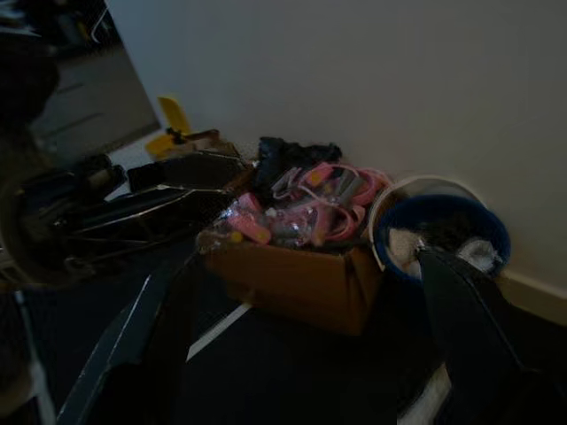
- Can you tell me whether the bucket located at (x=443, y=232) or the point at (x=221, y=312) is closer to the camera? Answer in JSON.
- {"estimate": "bucket located at (x=443, y=232)"}
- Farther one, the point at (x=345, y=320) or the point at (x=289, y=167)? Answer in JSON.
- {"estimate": "point at (x=289, y=167)"}
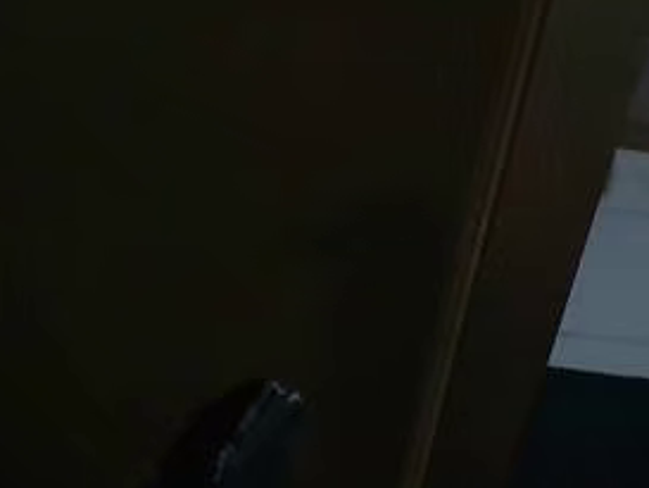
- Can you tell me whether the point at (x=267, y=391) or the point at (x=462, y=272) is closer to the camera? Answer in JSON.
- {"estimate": "point at (x=267, y=391)"}
